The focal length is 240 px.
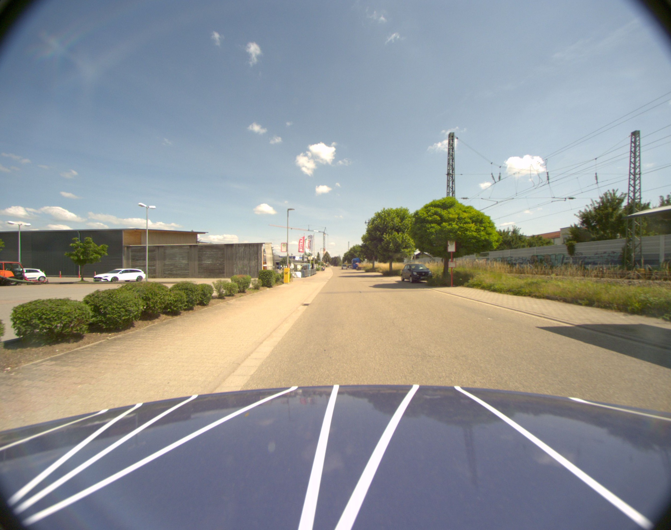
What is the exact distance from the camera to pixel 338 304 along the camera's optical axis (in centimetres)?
1018

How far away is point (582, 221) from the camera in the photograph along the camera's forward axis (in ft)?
92.6

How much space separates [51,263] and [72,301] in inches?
1692

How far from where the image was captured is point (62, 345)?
13.8 ft

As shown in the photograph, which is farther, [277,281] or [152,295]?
[277,281]

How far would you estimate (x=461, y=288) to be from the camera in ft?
47.5

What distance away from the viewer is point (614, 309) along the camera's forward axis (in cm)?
685

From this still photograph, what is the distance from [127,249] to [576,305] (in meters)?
48.7

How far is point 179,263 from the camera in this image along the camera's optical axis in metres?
34.5

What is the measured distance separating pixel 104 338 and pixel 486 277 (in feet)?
55.0

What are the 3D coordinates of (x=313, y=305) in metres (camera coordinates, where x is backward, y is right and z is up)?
(-10.09, -1.02, -1.63)

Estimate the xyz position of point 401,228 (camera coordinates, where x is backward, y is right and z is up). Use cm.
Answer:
(-3001, 827, 495)

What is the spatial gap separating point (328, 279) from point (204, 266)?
18959 mm

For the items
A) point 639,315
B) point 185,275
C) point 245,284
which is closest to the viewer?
point 639,315

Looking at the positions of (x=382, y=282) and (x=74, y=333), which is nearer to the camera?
(x=74, y=333)

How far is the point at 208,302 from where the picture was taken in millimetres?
8292

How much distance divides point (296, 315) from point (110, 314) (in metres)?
4.69

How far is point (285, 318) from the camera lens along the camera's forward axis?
7.52 metres

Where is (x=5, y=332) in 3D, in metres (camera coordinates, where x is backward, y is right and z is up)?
(-3.67, -5.16, -1.01)

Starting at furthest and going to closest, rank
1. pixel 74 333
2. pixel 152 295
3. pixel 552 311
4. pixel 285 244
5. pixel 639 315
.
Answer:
pixel 285 244, pixel 552 311, pixel 639 315, pixel 152 295, pixel 74 333

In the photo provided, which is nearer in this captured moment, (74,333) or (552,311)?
(74,333)

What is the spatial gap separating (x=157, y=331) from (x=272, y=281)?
10.1 meters

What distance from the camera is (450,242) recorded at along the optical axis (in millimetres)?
14432
